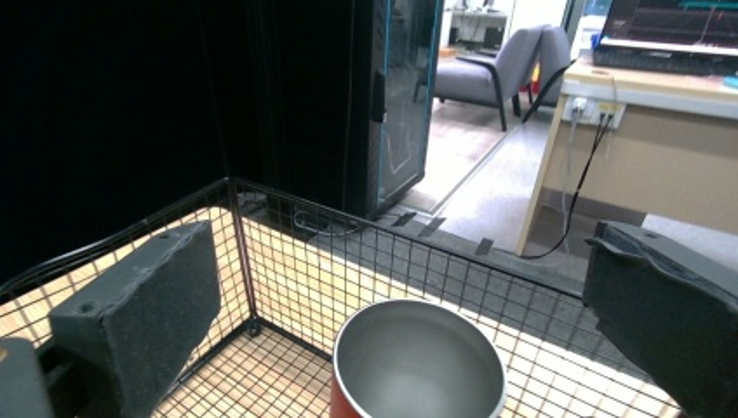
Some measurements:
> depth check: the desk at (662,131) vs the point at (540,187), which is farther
the point at (540,187)
